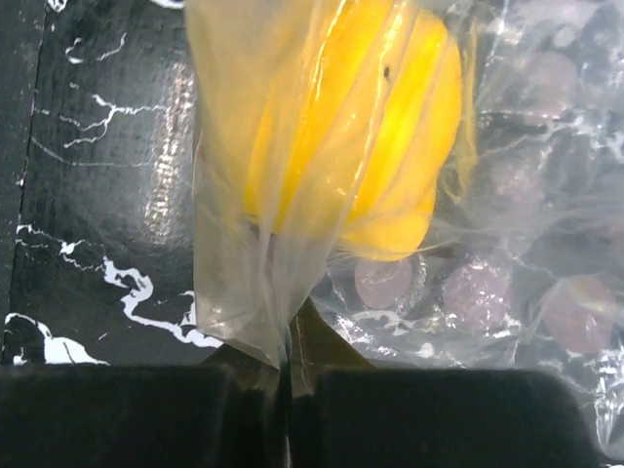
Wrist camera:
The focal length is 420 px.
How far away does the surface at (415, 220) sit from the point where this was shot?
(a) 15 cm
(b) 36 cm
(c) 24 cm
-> (a) 15 cm
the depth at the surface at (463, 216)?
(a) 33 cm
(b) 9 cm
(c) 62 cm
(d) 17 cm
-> (d) 17 cm
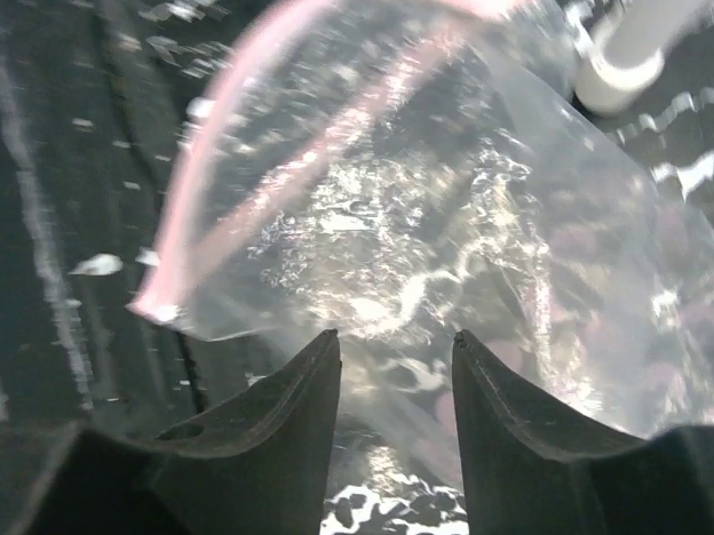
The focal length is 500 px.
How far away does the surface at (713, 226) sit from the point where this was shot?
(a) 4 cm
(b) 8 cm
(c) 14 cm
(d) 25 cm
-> (d) 25 cm
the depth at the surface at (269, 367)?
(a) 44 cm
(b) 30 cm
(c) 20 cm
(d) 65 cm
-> (b) 30 cm
